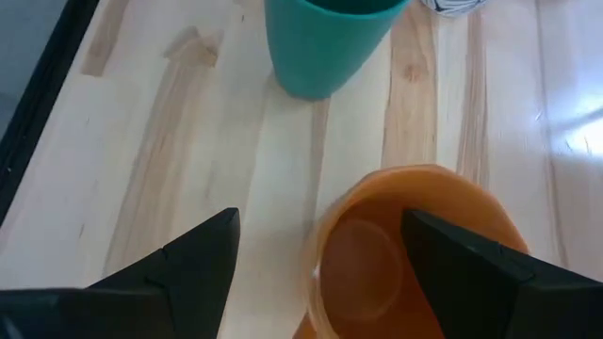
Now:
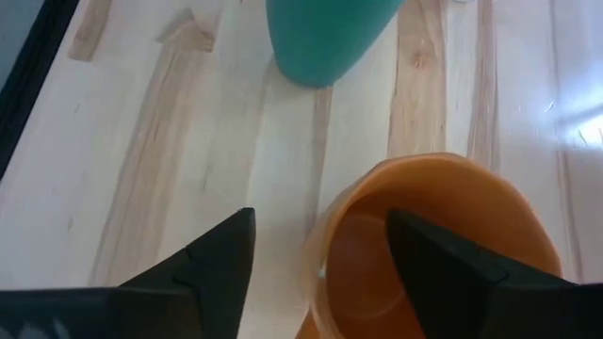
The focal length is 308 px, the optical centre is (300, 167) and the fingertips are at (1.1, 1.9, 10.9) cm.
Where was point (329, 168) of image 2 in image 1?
[326, 176]
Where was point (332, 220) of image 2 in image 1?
[326, 225]
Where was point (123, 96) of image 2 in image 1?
[132, 109]
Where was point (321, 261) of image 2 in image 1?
[315, 263]
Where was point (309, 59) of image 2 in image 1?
[307, 75]
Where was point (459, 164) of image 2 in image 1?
[440, 174]
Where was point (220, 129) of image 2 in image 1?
[222, 141]
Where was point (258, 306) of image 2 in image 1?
[258, 307]
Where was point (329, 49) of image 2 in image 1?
[325, 66]
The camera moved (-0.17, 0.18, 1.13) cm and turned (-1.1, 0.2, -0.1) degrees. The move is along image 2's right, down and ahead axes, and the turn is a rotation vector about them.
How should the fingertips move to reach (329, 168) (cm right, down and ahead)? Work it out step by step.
In image 1: (326, 176)
Lens distortion: small
With the camera's turn undone = (326, 176) rotated by (1.1, -0.2, 0.1) degrees = (325, 170)
Shift in x = 325 − 329 = -4 px, too small to triangulate
Depth ≈ 20.5 cm
Right of the camera = (x − centre x) × depth / focal length = (329 − 300) × 20.5 / 308 = 1.9 cm
Down from the camera = (y − centre y) × depth / focal length = (168 − 167) × 20.5 / 308 = 0.1 cm
From the fingertips = (right, down, depth) − fingertips = (1.9, 0.1, 20.5) − (1.1, 1.9, 10.9) = (0.8, -1.8, 9.6) cm
Between the fingers? no
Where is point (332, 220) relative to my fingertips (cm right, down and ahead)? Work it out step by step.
In image 1: (326, 225)
Lens distortion: small
With the camera's turn undone = (326, 225) rotated by (1.1, -0.2, 0.1) degrees = (325, 219)
Shift in x = 325 − 332 = -7 px, too small to triangulate
Depth ≈ 10.2 cm
Right of the camera = (x − centre x) × depth / focal length = (332 − 300) × 10.2 / 308 = 1.1 cm
Down from the camera = (y − centre y) × depth / focal length = (220 − 167) × 10.2 / 308 = 1.8 cm
From the fingertips = (right, down, depth) − fingertips = (1.1, 1.8, 10.2) − (1.1, 1.9, 10.9) = (0.0, -0.1, -0.7) cm
Between the fingers? yes
